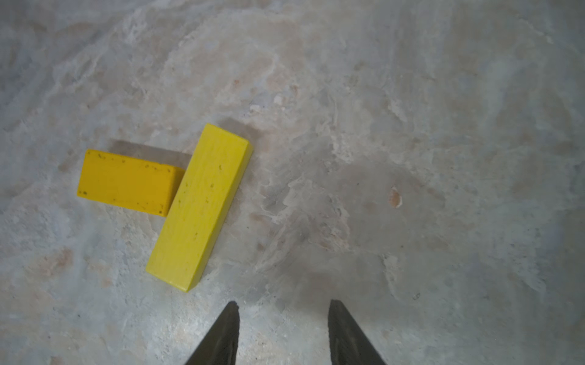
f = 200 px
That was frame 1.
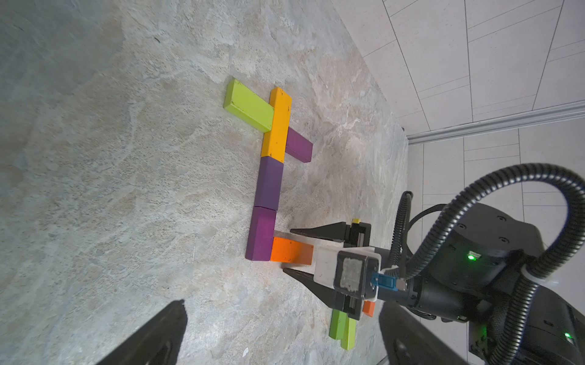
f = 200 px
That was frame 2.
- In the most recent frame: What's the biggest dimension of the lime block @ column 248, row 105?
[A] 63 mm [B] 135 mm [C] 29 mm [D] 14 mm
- A
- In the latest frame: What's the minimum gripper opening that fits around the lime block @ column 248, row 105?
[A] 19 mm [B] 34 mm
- B
